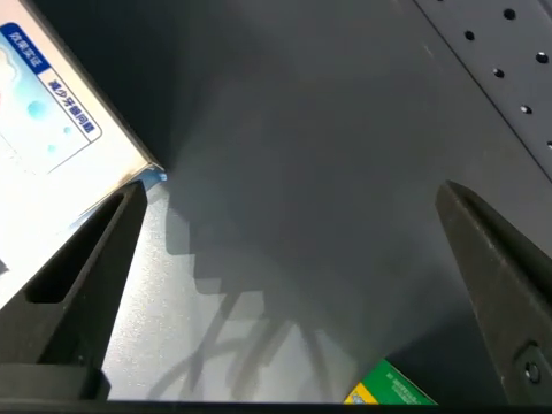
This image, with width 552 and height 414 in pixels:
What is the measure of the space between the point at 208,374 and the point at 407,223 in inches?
5.01

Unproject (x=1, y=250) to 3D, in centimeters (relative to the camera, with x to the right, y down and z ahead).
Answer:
(-12.1, 1.9, 15.9)

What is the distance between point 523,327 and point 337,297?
119 mm

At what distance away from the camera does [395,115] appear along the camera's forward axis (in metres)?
0.196

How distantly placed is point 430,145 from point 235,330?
13.9cm

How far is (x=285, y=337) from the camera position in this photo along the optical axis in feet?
0.626

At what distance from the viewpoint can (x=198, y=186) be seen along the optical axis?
0.178 m

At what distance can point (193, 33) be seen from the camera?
0.174m

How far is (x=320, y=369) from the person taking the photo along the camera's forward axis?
7.70 inches

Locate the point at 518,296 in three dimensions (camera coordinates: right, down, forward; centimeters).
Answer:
(5.1, 1.9, 8.2)

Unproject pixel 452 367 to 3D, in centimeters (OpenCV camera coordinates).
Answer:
(9.7, 8.8, 21.0)

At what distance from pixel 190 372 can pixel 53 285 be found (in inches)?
4.71

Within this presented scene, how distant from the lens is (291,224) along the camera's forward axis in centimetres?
18.8

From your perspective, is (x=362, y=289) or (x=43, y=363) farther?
(x=362, y=289)

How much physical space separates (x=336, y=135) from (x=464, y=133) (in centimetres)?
7.1

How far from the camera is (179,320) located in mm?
179

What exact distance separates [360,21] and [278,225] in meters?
0.112

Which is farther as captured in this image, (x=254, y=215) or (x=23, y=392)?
(x=254, y=215)

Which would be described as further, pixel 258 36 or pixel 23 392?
pixel 258 36

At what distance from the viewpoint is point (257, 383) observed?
7.43 inches

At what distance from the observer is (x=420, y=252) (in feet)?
0.665
